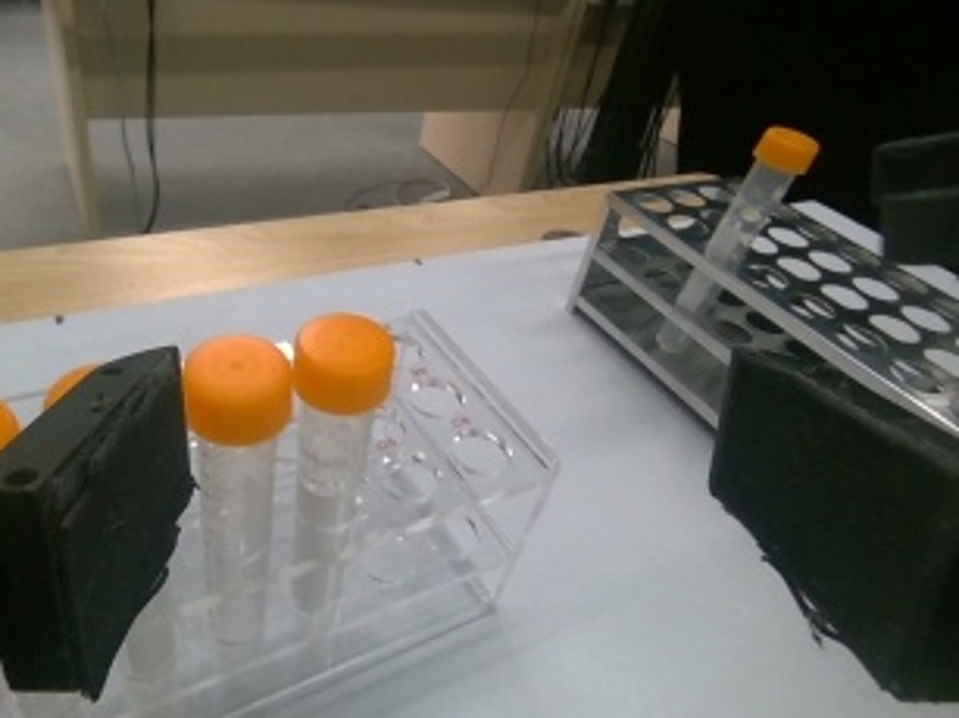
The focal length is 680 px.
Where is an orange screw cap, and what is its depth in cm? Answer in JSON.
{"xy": [342, 348], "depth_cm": 13.7}
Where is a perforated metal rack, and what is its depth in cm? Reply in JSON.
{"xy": [816, 301], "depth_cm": 28.4}
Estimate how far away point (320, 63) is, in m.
1.47
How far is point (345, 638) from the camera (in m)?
0.21
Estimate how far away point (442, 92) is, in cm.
162.5
